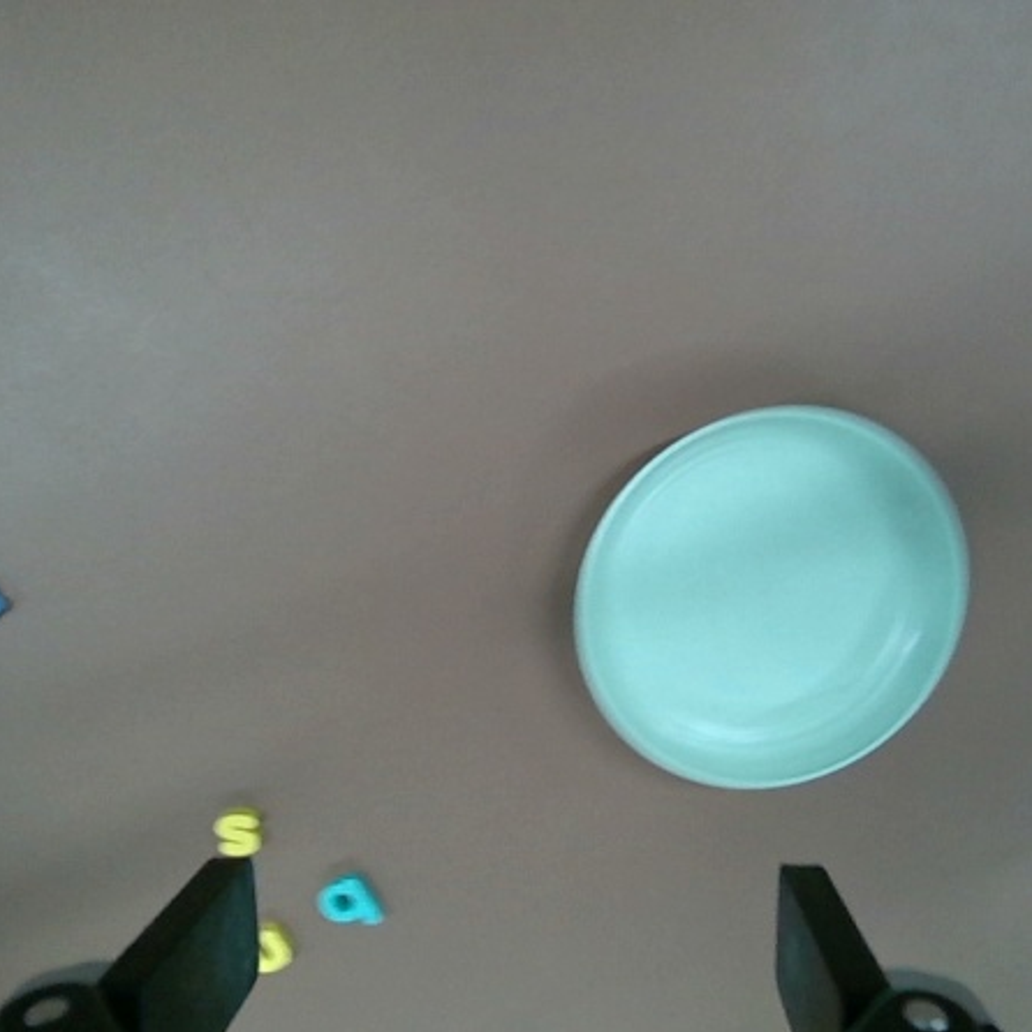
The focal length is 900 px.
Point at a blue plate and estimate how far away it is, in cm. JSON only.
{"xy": [771, 602], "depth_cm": 46.9}
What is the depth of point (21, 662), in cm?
44.1
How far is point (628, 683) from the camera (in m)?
0.47
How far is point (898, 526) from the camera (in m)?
0.46
